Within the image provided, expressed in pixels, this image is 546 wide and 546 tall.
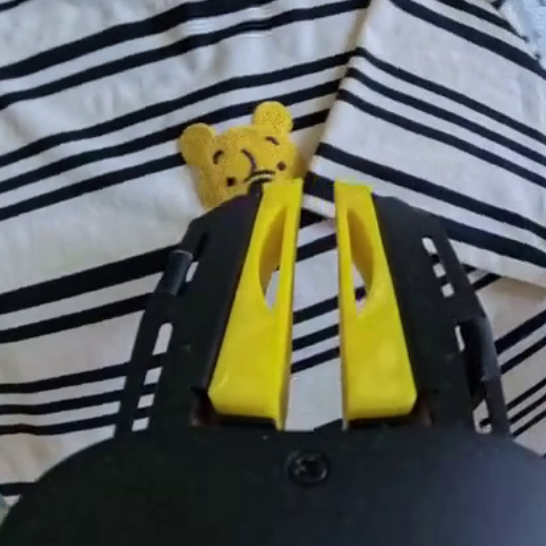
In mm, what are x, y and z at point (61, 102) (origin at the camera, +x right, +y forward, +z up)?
(-139, 199, 99)

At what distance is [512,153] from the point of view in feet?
0.727

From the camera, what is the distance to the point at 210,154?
0.678 ft

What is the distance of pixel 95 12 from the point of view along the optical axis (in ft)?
0.617

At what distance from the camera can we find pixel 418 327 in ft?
0.249

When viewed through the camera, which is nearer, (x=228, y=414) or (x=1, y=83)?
(x=228, y=414)

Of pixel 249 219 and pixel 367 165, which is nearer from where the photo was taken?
pixel 249 219

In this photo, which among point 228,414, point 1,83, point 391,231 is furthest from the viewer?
point 1,83

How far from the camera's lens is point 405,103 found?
210 millimetres

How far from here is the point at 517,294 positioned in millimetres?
243

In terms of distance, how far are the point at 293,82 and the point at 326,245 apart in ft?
0.340

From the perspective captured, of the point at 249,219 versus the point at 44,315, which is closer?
the point at 249,219

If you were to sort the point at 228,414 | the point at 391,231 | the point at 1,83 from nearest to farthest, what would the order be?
the point at 228,414 → the point at 391,231 → the point at 1,83

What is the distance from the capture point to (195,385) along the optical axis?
72 millimetres

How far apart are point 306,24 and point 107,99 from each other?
13.7 cm

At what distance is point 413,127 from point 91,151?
0.206m

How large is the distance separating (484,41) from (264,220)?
0.239 metres

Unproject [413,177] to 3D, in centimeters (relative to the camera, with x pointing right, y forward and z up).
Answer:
(9.0, 21.9, 5.9)

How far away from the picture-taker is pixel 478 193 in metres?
0.224

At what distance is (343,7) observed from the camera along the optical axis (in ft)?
0.647

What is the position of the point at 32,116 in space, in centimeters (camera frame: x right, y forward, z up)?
(-16.0, 19.8, 8.9)

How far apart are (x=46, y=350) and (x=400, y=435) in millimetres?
242

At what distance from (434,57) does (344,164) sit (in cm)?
10.4
